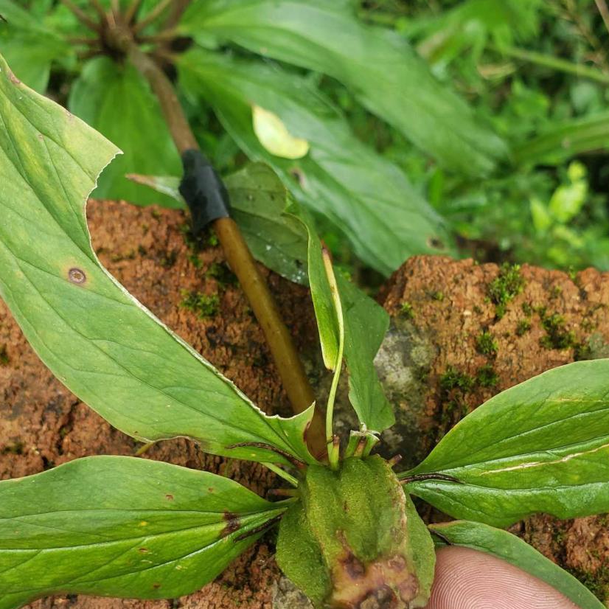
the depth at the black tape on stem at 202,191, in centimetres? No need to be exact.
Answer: The black tape on stem at 202,191 sits about 18 cm away.
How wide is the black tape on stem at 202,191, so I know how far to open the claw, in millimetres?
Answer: Approximately 8 mm.
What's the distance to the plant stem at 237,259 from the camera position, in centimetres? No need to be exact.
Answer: Around 18 cm.
